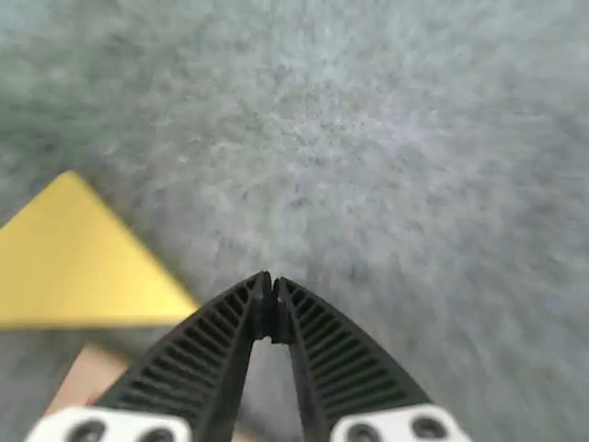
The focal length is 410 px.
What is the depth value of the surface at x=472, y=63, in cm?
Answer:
15.9 cm
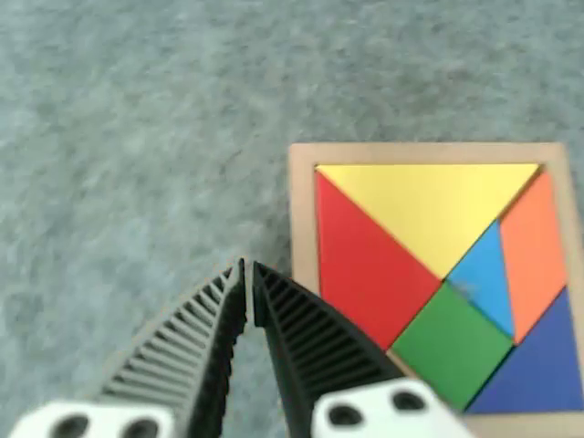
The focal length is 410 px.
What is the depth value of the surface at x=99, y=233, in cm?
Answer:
17.4 cm
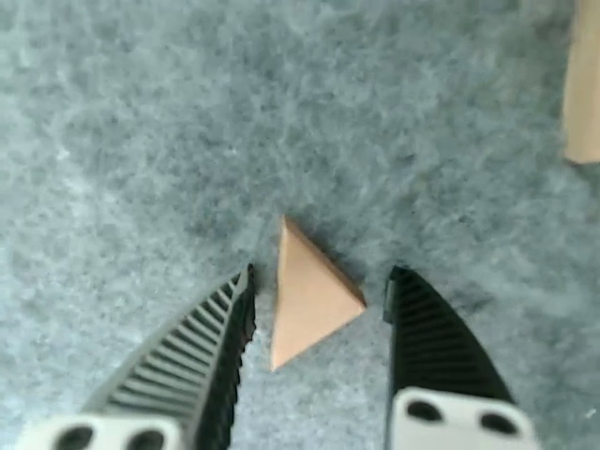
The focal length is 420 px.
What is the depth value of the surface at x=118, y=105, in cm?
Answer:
10.3 cm
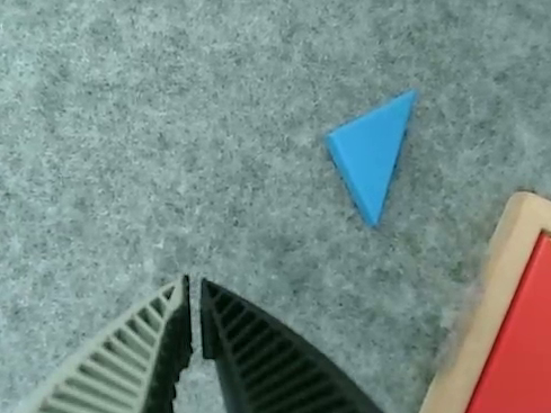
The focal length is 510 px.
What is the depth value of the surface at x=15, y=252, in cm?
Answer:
16.4 cm
